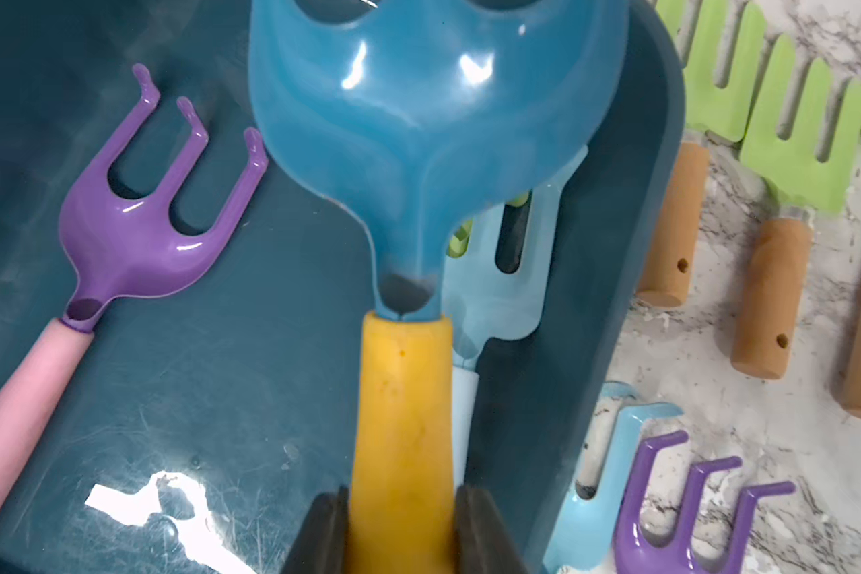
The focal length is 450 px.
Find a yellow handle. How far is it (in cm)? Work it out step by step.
Location: (401, 550)
Edge pixels: (350, 492), (453, 497)
Size in pixels = √((453 - 350)² + (497 - 492)²) = 103 px
Actual size ≈ 1.8 cm
Distance = focal length · actual size / size in pixels = 450 · 1.8 / 103 = 7.9 cm
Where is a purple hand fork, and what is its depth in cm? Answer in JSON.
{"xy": [123, 244], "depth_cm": 19.8}
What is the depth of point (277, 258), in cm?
21.5
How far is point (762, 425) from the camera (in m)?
0.248
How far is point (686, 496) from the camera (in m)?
0.235
